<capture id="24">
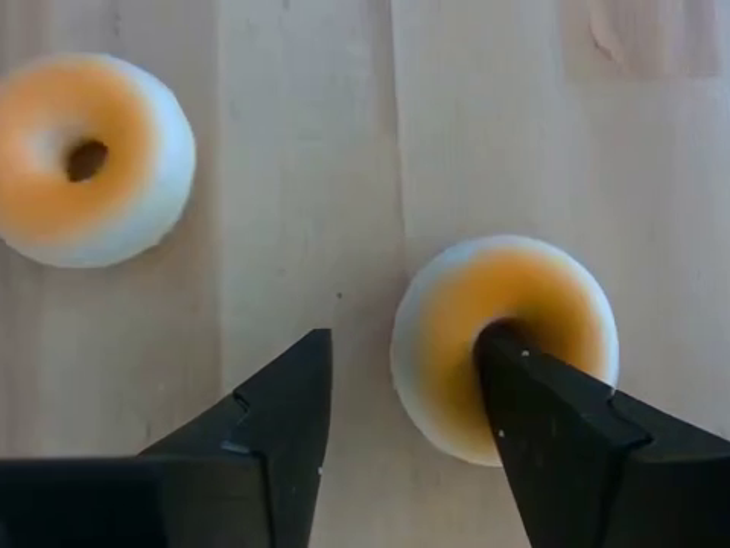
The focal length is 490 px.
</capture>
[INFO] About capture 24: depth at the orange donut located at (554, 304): 3.9 inches.
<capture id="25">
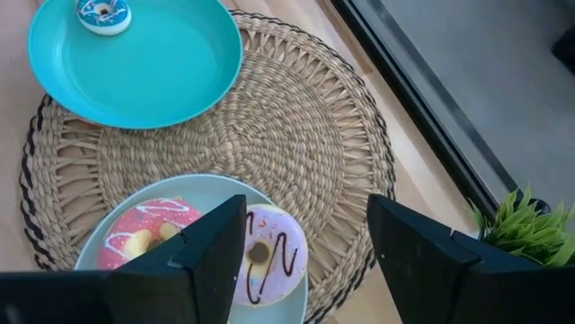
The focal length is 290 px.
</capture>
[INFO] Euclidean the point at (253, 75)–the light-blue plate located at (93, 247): 9.2 inches.
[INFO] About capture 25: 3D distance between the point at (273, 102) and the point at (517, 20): 108.9 inches.
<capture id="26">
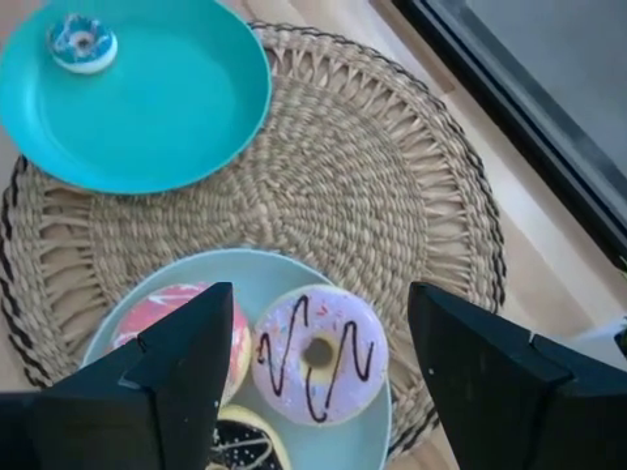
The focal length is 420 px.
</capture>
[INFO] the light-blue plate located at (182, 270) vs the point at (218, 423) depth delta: 1.6 inches.
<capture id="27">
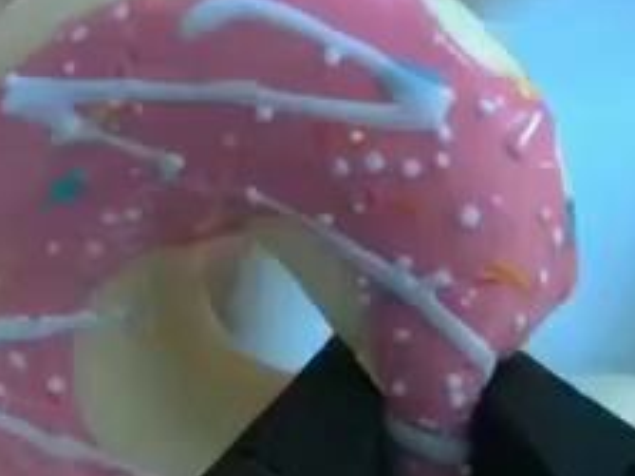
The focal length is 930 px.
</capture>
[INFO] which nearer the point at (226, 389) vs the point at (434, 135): The point at (434, 135).
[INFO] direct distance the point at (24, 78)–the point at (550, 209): 2.0 inches.
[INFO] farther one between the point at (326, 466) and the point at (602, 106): The point at (602, 106).
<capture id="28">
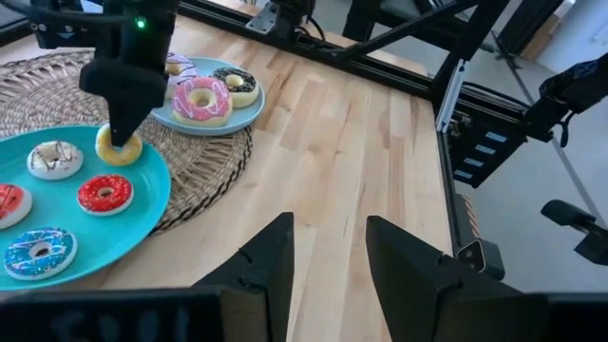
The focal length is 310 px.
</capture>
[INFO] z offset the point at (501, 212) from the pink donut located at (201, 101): 49.7 inches.
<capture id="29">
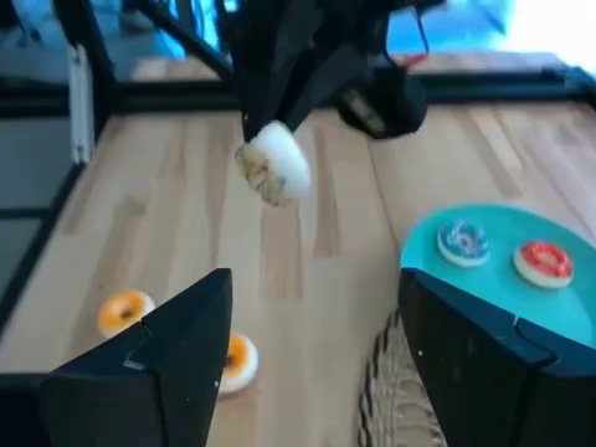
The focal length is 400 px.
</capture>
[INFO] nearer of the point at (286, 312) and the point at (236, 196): The point at (286, 312).
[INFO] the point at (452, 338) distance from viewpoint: 3.3 inches.
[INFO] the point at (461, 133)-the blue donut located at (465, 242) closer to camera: The blue donut located at (465, 242).
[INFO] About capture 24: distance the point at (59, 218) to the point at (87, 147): 0.7 inches.
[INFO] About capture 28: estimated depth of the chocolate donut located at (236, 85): 19.1 inches.
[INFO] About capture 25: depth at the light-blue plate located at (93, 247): 8.9 inches.
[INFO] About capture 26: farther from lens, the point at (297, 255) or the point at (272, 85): The point at (272, 85).
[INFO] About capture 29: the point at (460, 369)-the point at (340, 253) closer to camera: The point at (460, 369).
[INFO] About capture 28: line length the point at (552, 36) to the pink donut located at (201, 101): 176.5 inches.
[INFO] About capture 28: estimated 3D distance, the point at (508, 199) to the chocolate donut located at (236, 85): 73.9 inches.
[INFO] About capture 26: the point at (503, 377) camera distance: 2.9 inches.
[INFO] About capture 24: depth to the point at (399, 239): 4.7 inches.
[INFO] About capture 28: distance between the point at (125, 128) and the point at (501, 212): 74.7 inches.
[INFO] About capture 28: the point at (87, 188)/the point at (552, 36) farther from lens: The point at (552, 36).
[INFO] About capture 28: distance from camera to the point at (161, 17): 11.6 inches.
